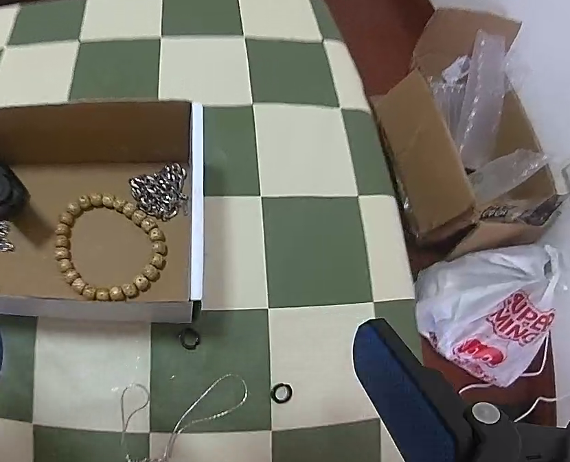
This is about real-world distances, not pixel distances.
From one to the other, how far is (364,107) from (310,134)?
0.063 meters

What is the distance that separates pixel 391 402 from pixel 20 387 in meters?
0.240

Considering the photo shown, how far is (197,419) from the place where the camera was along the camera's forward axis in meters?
0.244

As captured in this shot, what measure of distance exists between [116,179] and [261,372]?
0.169 meters

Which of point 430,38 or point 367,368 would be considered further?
point 430,38

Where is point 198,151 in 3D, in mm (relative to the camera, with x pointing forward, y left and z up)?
(229, 48, 45)

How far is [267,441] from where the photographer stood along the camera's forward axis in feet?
0.817

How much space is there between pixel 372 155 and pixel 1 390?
328 mm

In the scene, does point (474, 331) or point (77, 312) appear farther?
point (474, 331)

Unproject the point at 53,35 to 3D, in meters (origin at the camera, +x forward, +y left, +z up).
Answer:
(0.322, 0.209, 0.185)

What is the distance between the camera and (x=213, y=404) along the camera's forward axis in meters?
0.250

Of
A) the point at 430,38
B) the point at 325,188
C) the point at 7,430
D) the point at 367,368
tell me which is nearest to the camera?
the point at 367,368

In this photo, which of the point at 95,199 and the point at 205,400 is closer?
the point at 205,400

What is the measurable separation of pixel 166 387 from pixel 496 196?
71.5cm

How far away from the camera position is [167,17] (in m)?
0.353

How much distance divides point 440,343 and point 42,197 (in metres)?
0.675

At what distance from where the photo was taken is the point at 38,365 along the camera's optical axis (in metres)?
0.231

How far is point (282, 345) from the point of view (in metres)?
0.273

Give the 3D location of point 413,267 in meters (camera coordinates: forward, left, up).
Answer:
(0.816, -0.259, -0.074)

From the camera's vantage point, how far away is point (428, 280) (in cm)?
74.6

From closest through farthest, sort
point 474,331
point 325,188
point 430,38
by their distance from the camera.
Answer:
point 325,188 → point 474,331 → point 430,38

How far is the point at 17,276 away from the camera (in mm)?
246

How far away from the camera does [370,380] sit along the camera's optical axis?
10.5 centimetres
